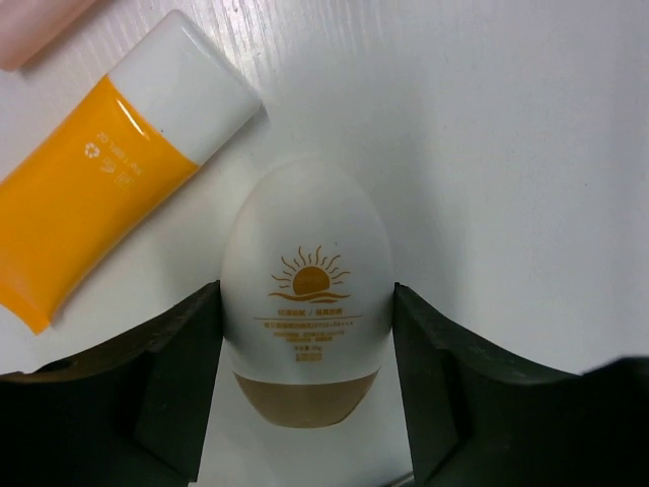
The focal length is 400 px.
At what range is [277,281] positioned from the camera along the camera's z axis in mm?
124

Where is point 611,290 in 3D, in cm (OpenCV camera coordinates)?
(12.1, 2.0, 16.8)

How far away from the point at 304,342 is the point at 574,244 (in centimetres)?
11.5

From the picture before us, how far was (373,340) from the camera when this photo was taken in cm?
13.5

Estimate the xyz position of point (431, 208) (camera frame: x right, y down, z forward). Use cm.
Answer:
(3.8, -1.3, 14.8)

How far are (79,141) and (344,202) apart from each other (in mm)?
81

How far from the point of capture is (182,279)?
14.9cm

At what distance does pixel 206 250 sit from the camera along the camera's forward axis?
0.477ft

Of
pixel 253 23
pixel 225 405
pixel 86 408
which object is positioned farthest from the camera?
pixel 225 405

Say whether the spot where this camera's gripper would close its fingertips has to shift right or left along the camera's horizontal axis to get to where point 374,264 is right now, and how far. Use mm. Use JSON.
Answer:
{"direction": "right", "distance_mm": 22}

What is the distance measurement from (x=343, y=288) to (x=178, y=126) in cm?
6.9

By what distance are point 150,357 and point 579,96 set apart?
6.16 inches

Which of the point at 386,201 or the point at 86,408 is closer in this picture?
the point at 86,408

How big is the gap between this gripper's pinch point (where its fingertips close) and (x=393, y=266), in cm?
3.4

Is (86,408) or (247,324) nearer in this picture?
(86,408)

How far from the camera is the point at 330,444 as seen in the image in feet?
0.60

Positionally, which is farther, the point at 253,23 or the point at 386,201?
the point at 386,201

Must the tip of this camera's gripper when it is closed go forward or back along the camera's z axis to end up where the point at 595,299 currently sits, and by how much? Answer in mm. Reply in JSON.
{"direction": "forward", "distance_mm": 20}

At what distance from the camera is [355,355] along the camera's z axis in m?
0.13

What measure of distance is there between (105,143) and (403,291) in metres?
0.10

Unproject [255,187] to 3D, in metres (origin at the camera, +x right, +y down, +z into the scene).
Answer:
(-0.025, -0.020, 0.138)

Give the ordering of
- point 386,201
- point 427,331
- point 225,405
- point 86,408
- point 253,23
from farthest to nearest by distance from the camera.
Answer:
point 225,405 > point 386,201 > point 253,23 > point 427,331 > point 86,408

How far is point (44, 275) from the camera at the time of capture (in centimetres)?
13.4

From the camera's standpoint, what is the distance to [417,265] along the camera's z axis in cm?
15.5

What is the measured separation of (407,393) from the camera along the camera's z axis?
0.12 m

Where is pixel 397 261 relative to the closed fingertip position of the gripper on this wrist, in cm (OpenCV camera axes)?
(3.3, -1.2, 0.5)

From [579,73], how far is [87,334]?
20.4 centimetres
